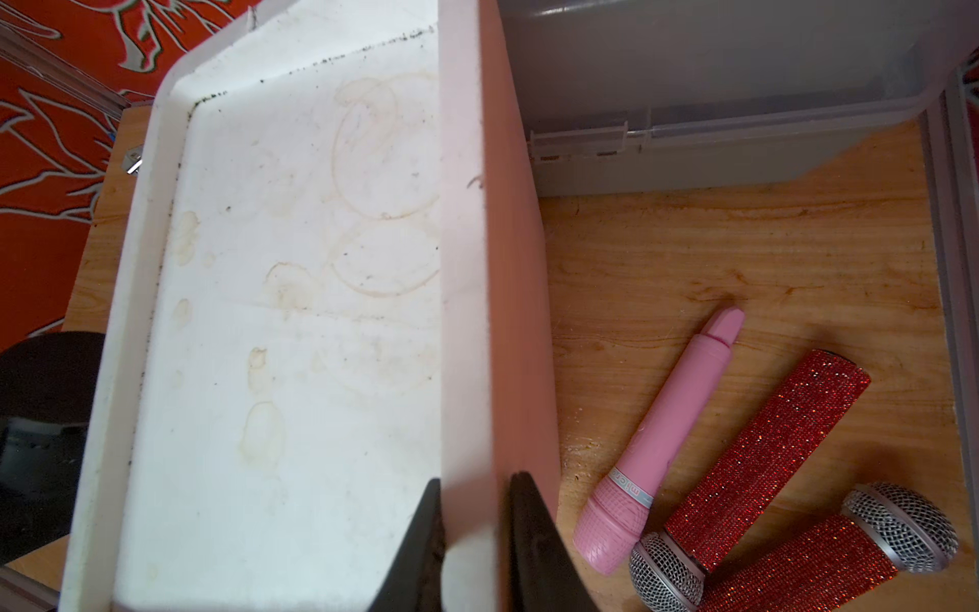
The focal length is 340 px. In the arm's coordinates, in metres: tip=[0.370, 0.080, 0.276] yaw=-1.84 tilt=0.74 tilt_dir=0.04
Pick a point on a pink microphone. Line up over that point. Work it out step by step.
Pink microphone: pixel (661, 450)
Spot straight below the gripper: (484, 494)
Error right in the image ≈ 0.089 m
Error up in the image ≈ -0.019 m, ignoring height (the point only appears above the landing spot because of the viewpoint)
Image right, in the arm's axes = (cos(yaw), sin(yaw)) = (cos(-1.84), sin(-1.84)) = (-0.266, -0.964)
Image up, in the arm's axes = (-sin(yaw), cos(yaw)) = (0.964, -0.266)
Move = error right * image right + error up * image up = 0.089 * (-0.266, -0.964) + (-0.019) * (0.964, -0.266) = (-0.042, -0.081) m
Target = tip + move = (0.370, 0.080) + (-0.042, -0.081) = (0.328, -0.001) m
Distance to move = sqrt((-0.042)^2 + (-0.081)^2) = 0.091 m
Already lined up (within 0.02 m)? 0.091 >= 0.02, so no
